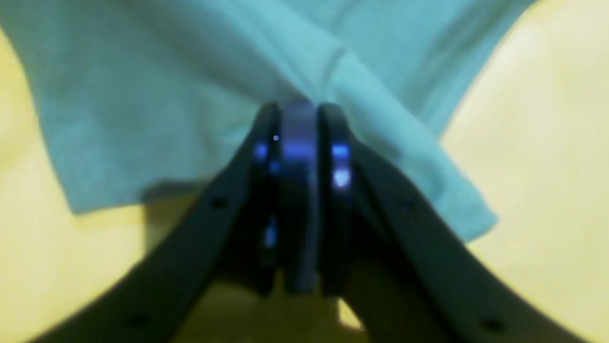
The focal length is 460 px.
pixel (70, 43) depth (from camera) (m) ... 0.123
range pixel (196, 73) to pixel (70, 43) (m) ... 0.034
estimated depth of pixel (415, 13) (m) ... 0.161
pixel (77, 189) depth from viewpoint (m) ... 0.138
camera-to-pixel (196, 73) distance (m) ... 0.131
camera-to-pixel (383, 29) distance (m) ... 0.160
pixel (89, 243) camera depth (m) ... 0.147
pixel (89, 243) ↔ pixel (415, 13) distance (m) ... 0.135
